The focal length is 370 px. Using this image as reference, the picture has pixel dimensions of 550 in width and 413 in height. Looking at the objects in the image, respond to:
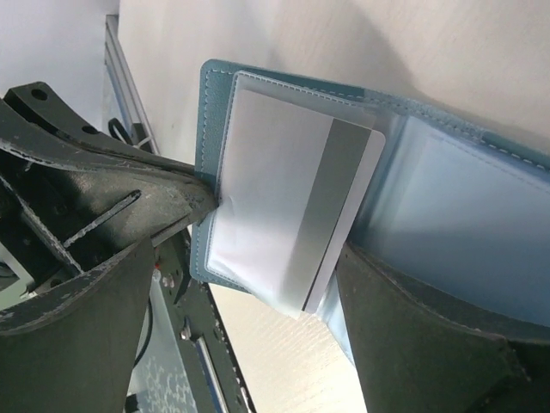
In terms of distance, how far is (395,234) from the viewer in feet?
0.409

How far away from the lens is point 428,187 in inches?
4.46

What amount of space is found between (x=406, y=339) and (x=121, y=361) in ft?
0.259

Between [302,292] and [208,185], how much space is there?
2.26 inches

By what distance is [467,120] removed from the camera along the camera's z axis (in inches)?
4.24

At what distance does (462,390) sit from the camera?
0.065 m

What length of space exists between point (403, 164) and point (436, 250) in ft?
0.091

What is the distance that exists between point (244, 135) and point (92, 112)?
23.28 inches

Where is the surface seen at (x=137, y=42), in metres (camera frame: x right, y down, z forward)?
(-0.150, -0.178, 0.391)

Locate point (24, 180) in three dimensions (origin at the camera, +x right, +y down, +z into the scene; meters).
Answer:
(-0.115, -0.012, 0.160)

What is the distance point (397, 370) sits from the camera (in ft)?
0.299

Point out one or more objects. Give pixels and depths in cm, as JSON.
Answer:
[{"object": "white credit card", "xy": [280, 202], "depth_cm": 13.9}, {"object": "card holder", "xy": [482, 198], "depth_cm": 10.1}]

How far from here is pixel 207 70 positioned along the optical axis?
130 millimetres

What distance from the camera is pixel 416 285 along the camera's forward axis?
100mm

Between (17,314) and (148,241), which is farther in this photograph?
(148,241)

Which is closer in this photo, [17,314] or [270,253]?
[17,314]

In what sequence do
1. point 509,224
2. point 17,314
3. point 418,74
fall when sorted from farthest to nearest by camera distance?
point 418,74, point 509,224, point 17,314

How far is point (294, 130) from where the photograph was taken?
127mm
